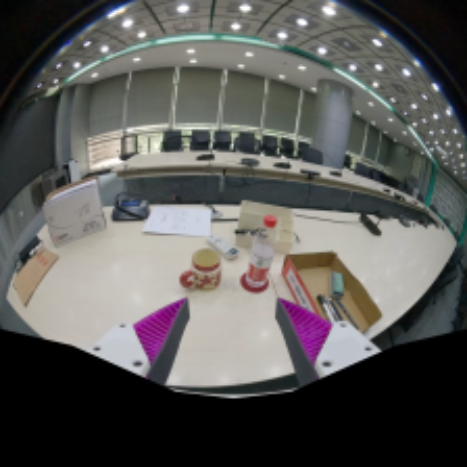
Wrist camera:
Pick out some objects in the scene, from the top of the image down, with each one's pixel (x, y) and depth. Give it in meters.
beige box: [253, 215]; 0.718 m
white paper sheet: [161, 219]; 0.783 m
plastic bottle: [263, 242]; 0.444 m
white remote control: [228, 251]; 0.628 m
red patterned mug: [205, 274]; 0.470 m
open cardboard box: [305, 276]; 0.588 m
green small box: [336, 286]; 0.510 m

